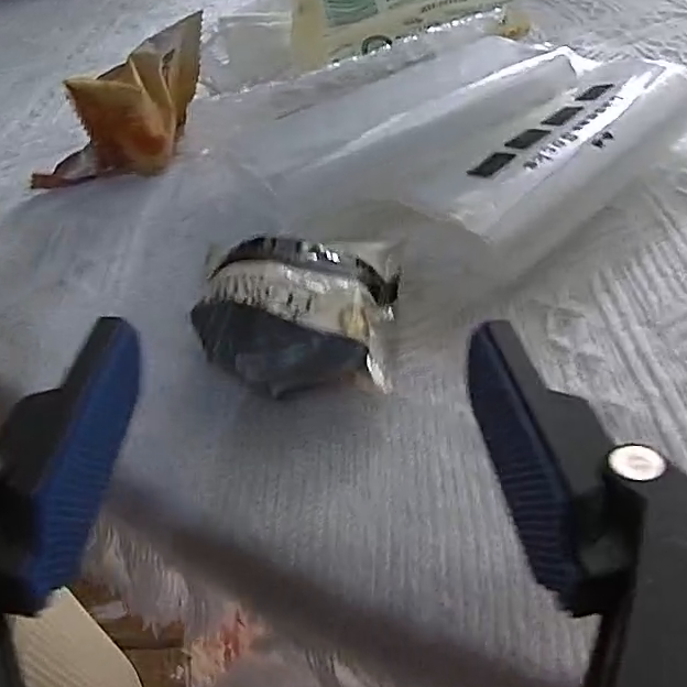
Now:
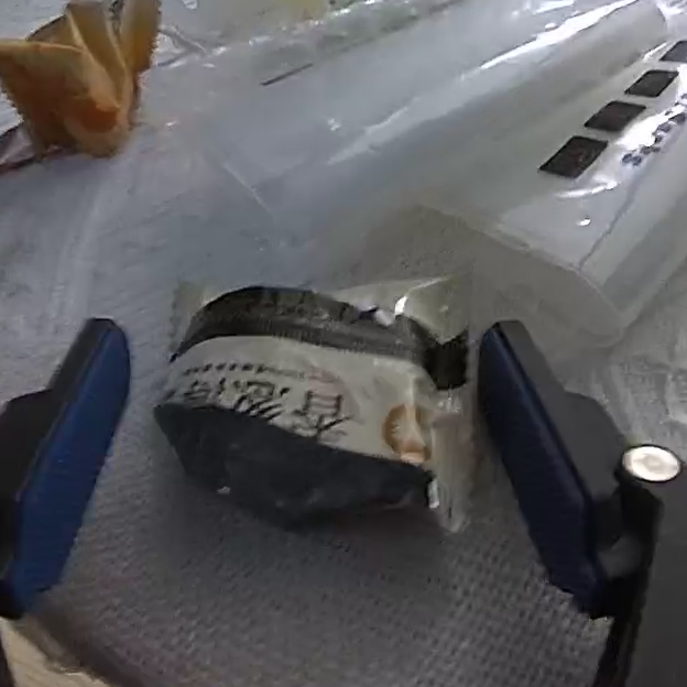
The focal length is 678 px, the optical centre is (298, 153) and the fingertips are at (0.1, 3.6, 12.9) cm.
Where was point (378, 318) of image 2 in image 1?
[341, 260]
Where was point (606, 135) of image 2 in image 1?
[516, 151]
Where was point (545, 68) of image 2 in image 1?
[475, 103]
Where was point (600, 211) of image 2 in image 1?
[503, 199]
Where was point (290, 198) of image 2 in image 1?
[289, 188]
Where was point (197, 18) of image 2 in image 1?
[229, 71]
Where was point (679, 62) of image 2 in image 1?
[587, 100]
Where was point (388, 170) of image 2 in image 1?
[356, 168]
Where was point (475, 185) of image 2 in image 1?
[420, 184]
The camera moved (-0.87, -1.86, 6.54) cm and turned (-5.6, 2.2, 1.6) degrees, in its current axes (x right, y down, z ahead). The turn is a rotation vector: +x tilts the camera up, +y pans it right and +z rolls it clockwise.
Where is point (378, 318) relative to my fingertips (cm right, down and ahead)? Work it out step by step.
Match in image 1: (341, 260)
Lens distortion: small
Without the rotation = (341, 260) rotated by (5.6, -2.2, -1.6) degrees = (317, 192)
Parallax in y = 192 - 318 = -126 px
Pixels from centre = 192 - 153 = 39 px
Depth = (focal length * move down - pixels from centre * move ahead) / parallax = (678 * (-1.86) - 39 * 6.54) / (-126) = (-1261.08 - 255.06) / (-126) = -1516.14 / (-126) = 12.0 cm
Right of the camera = (x - centre x) * depth / focal length = (378 - 298) * 12.0 / 678 = 1.4 cm
Down from the camera = (y - centre y) * depth / focal length = (318 - 153) * 12.0 / 678 = 2.9 cm
Offset = (right, down, depth) - fingertips = (1.4, 2.9, 12.0) - (0.1, 3.6, 12.9) = (1.3, -0.7, -0.9) cm
Would the fingertips close on that exact spot? yes
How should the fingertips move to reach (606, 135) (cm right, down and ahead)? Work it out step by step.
Match in image 1: (516, 151)
Lens distortion: too large to triangulate
Depth ~ 14.1 cm
Right of the camera ~ 6.9 cm
Down from the camera ~ -0.4 cm
Offset = (right, down, depth) - fingertips = (6.9, -0.4, 14.1) - (0.1, 3.6, 12.9) = (6.8, -4.0, 1.2) cm
Would the fingertips close on that exact spot? no
